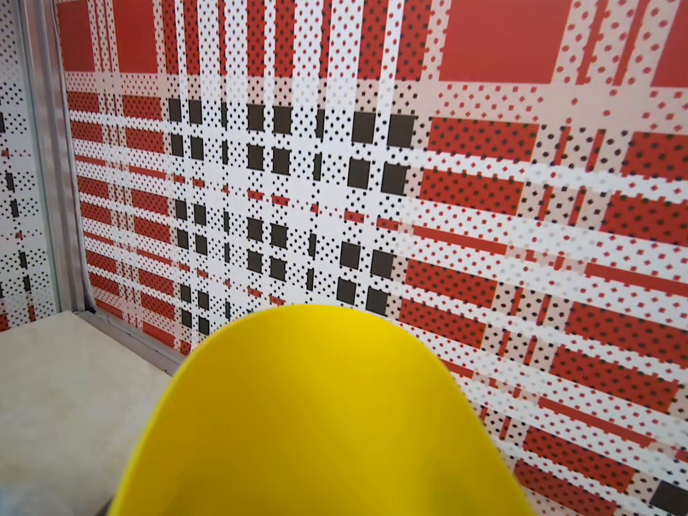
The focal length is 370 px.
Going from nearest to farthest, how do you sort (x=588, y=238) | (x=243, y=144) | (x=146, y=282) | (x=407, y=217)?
(x=588, y=238) → (x=407, y=217) → (x=243, y=144) → (x=146, y=282)

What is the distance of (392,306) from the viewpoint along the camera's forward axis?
0.33 metres

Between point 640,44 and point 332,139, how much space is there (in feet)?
0.64

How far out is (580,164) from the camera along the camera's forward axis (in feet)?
0.82

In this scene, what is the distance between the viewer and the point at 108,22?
1.304 ft

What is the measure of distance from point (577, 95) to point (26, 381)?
53.4 centimetres

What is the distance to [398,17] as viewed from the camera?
273 mm

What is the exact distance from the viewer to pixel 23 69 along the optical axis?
0.43 metres

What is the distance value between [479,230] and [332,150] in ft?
0.44

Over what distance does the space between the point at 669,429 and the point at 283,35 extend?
15.31 inches

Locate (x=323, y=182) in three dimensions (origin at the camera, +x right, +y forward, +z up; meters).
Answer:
(-0.020, 0.332, 0.062)

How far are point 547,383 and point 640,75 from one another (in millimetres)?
193

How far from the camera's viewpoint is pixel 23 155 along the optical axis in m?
0.45

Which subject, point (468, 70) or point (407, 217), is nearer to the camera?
point (468, 70)

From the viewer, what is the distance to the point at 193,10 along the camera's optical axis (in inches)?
13.59

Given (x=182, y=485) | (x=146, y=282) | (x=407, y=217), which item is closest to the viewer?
(x=182, y=485)

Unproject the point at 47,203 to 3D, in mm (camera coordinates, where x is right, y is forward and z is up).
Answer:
(-417, 476, 72)

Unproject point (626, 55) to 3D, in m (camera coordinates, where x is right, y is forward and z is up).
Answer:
(0.156, 0.229, 0.105)

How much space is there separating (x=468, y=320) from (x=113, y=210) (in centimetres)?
45.9

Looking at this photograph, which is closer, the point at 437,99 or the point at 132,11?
the point at 437,99

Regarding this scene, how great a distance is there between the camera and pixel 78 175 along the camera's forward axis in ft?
1.60

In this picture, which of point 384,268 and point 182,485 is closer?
point 182,485

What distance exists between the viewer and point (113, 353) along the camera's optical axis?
421 millimetres
